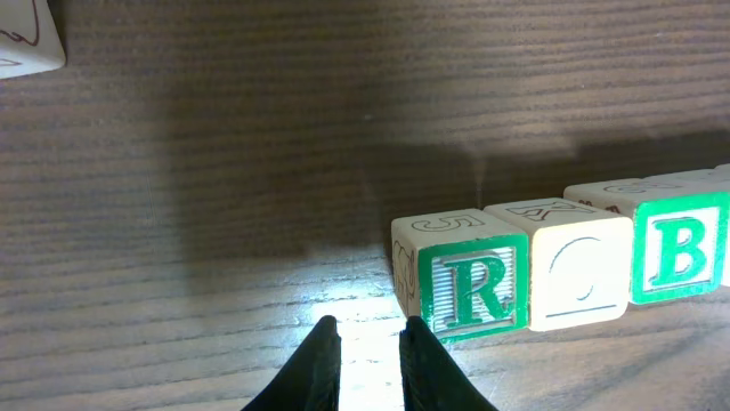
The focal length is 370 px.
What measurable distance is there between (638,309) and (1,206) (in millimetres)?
214

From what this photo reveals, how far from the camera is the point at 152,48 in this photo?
0.100m

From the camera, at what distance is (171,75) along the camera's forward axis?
0.102 meters

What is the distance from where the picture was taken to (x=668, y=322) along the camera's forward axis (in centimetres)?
14.6

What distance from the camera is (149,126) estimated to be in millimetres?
103

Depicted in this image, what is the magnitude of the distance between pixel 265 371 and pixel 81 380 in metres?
0.055

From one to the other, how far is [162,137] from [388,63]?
0.069 m

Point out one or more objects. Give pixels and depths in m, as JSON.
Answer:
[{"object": "yellow cube", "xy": [582, 274], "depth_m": 0.100}]

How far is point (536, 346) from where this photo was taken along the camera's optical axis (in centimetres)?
13.8

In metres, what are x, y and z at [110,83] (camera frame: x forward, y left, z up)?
(0.100, 0.070, 0.033)

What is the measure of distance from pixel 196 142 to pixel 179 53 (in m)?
0.024

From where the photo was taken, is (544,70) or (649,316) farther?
(649,316)

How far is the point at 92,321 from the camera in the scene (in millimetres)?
111

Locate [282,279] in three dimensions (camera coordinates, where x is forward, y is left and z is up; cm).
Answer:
(11.8, 2.7, -2.3)

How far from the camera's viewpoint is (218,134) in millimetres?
107

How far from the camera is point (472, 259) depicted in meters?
0.093

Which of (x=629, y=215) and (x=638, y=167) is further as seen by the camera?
(x=638, y=167)

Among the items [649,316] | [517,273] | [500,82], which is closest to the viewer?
[517,273]
